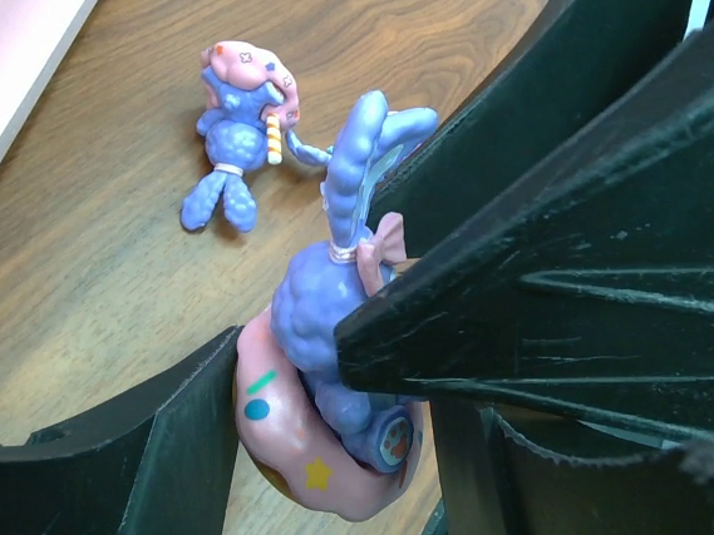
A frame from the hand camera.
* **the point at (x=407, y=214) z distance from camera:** 12.0 cm
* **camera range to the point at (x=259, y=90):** 24.8 cm
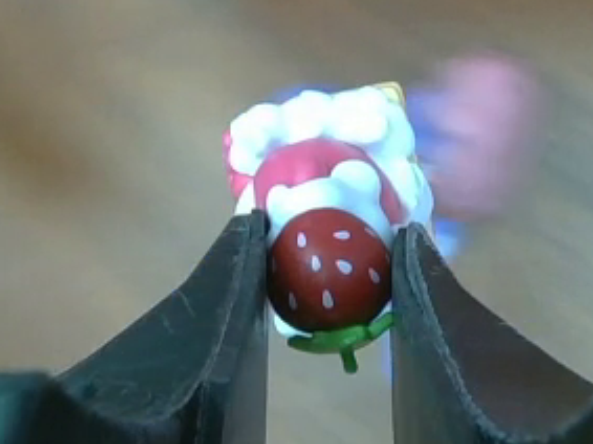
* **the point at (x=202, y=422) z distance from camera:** 7.3 cm
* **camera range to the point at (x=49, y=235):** 35.5 cm
